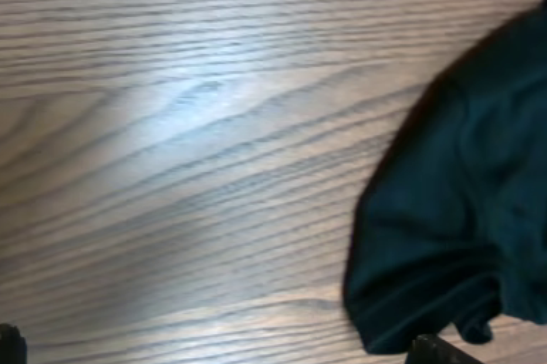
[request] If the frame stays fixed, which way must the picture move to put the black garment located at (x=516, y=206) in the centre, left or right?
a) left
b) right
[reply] a
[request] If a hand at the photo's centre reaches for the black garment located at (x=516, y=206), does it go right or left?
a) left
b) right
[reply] b
